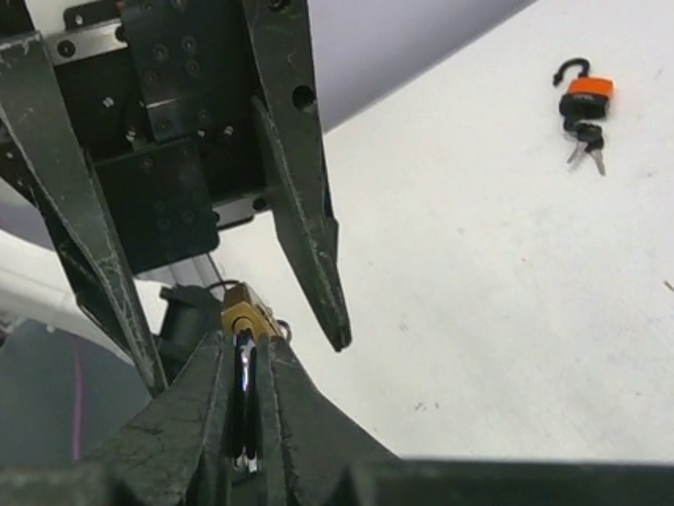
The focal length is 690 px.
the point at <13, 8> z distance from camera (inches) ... 10
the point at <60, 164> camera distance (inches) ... 8
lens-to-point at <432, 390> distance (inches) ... 25
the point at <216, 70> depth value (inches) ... 9
